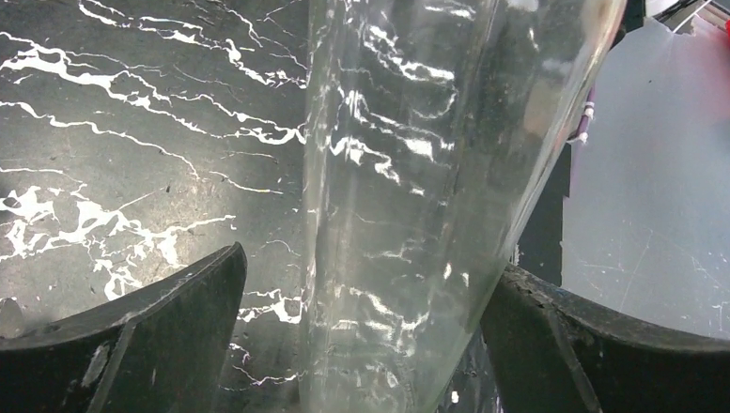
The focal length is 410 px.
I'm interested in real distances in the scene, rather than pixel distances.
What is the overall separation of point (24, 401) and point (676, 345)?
96 mm

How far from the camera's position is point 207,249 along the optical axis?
10.75 inches

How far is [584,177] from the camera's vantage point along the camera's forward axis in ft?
1.392

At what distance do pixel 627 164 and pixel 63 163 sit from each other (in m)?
0.530

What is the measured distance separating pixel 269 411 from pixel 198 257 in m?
0.109

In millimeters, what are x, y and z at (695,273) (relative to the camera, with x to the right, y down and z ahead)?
(361, 73, 440)

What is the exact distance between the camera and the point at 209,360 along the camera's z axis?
0.381ft

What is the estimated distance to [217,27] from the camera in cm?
32.9

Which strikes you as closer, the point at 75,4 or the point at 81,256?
the point at 81,256

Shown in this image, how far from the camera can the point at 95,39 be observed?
0.291 metres

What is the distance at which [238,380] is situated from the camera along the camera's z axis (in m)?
0.255

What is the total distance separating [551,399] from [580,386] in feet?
0.046

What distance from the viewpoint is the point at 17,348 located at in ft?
0.177

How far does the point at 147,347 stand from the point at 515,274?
9.3 centimetres

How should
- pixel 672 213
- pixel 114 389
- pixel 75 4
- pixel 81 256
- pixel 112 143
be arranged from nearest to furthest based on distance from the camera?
pixel 114 389
pixel 81 256
pixel 112 143
pixel 75 4
pixel 672 213

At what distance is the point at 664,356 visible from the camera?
0.054m

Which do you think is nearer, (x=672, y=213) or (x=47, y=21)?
(x=47, y=21)

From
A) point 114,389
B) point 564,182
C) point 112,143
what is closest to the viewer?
point 114,389

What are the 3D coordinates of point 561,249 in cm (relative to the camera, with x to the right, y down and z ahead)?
(18.4, 4.0, 38.1)

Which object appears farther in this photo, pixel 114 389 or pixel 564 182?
pixel 564 182

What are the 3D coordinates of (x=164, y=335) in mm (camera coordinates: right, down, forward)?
(-45, 29, 90)

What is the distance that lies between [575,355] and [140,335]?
8.6 cm

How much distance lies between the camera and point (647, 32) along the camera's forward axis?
56.5cm
